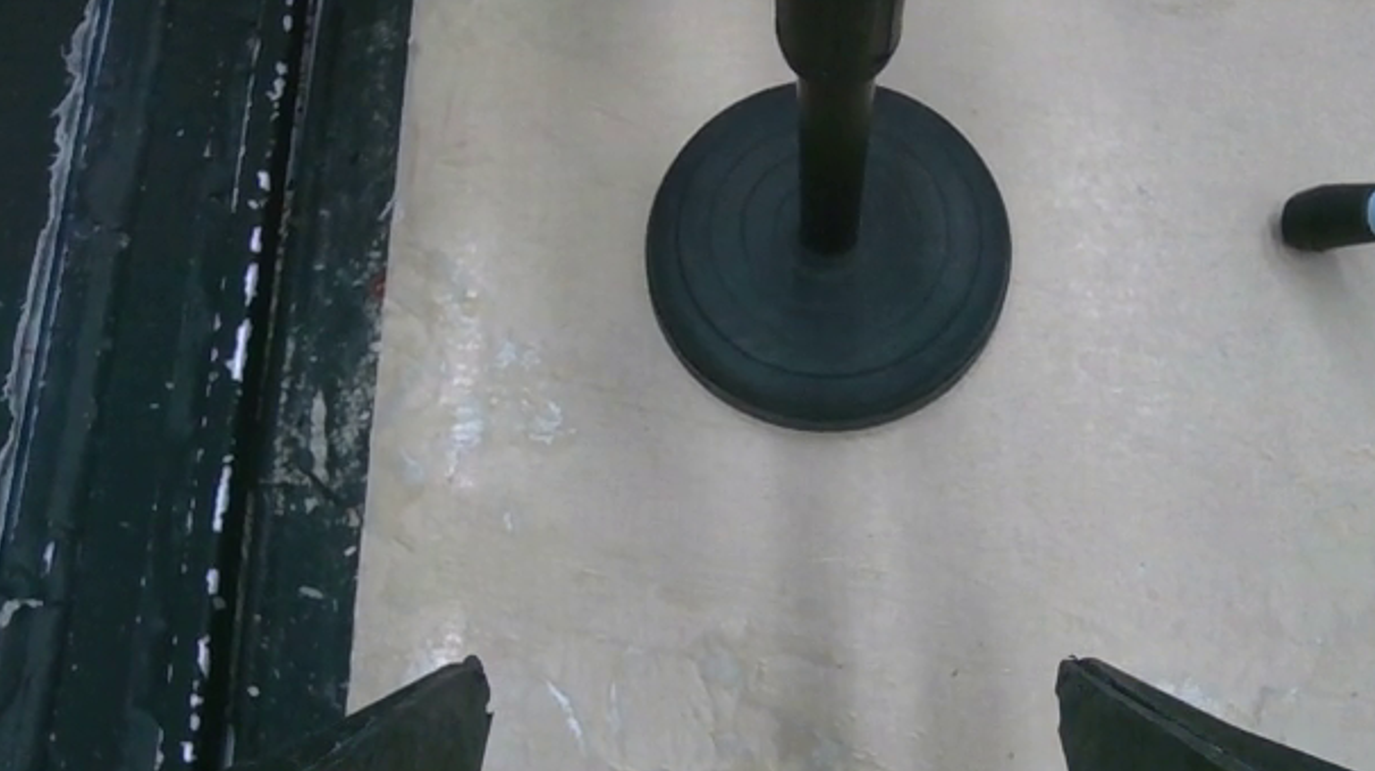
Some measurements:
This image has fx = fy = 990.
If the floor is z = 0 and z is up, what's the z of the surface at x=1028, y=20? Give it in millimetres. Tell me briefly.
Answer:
It's 0 mm up.
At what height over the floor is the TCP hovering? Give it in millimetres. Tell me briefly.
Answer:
I'd estimate 131 mm.
